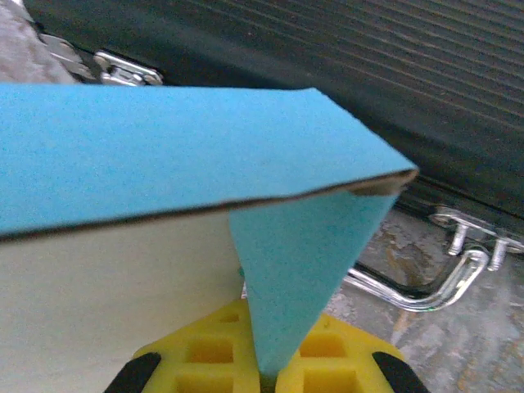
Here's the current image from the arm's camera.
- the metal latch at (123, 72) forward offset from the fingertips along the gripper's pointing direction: 2.2in
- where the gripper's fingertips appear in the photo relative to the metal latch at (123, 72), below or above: below
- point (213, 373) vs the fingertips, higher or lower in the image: lower
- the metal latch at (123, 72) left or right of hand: left
